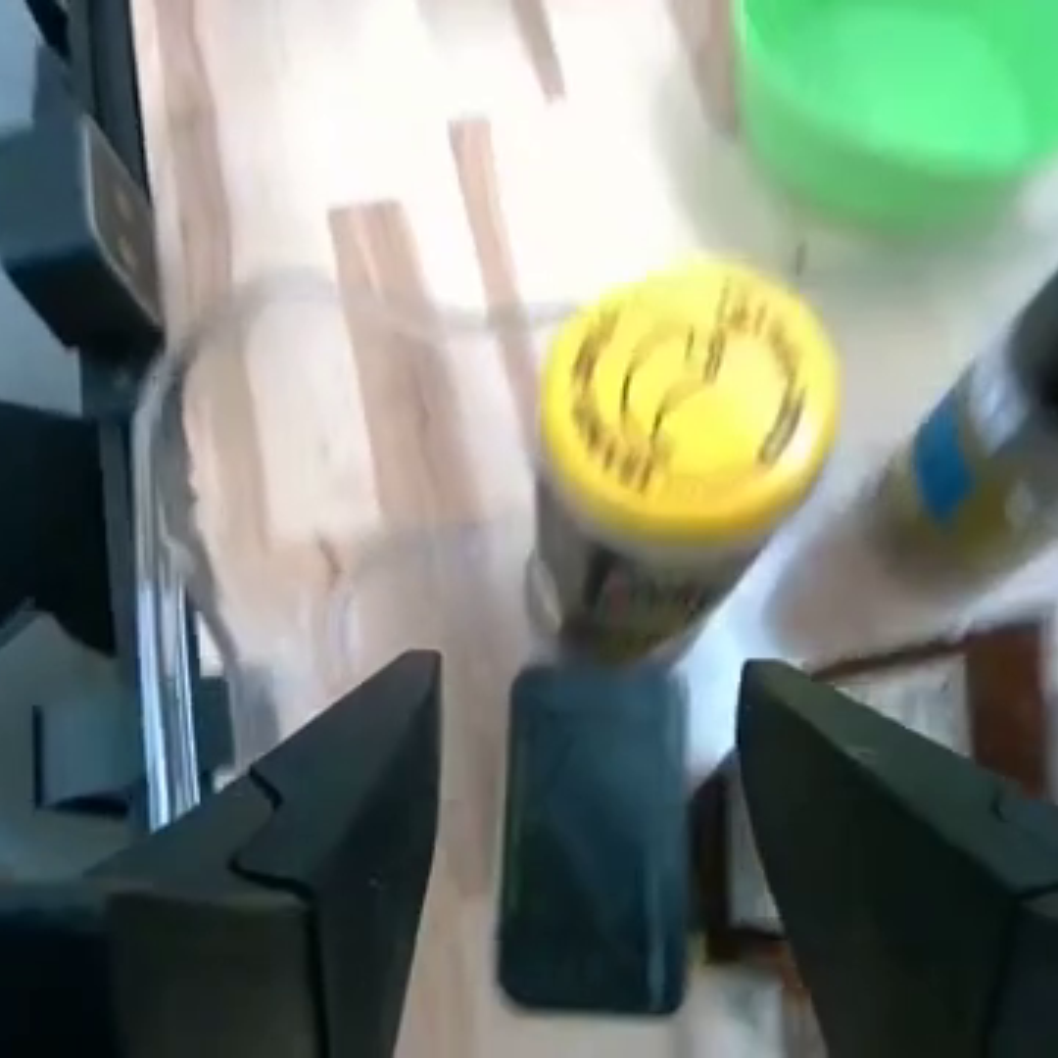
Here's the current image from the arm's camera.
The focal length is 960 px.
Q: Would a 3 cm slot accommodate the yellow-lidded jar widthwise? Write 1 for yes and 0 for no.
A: 0
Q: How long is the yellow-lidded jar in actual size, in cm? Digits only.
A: 7.2
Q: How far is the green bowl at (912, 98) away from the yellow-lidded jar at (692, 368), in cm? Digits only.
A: 22.6
